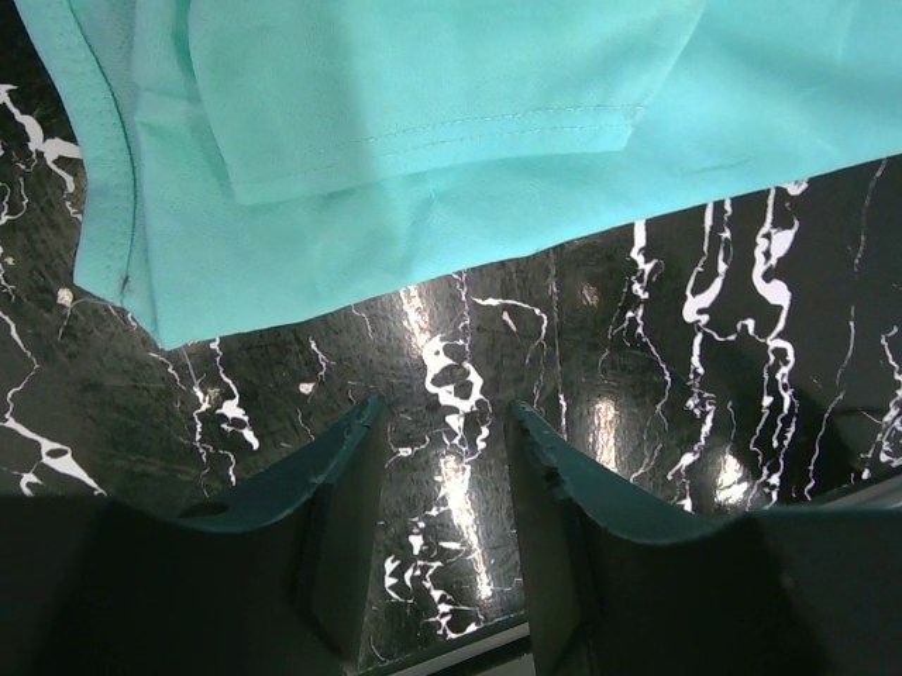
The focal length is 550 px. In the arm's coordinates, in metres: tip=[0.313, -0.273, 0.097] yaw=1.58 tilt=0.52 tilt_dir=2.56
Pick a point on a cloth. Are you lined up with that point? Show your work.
Cloth: at (299, 161)
Where the gripper would land: (385, 306)
Offset right in the image ≈ -0.028 m
Offset up in the image ≈ 0.058 m
Image right, in the arm's axes = (cos(yaw), sin(yaw)) = (cos(1.58), sin(1.58)) = (-0.009, 1.000)
Image up, in the arm's axes = (-sin(yaw), cos(yaw)) = (-1.000, -0.009)
Move = offset right · image right + offset up · image up = -0.028 · (-0.009, 1.000) + 0.058 · (-1.000, -0.009) = (-0.058, -0.029) m
New position = tip + move = (0.313, -0.273) + (-0.058, -0.029) = (0.255, -0.302) m
Length of the move = √((-0.058)² + (-0.029)²) = 0.065 m
Lined up (within 0.02 m)? 0.065 ≥ 0.02, so no
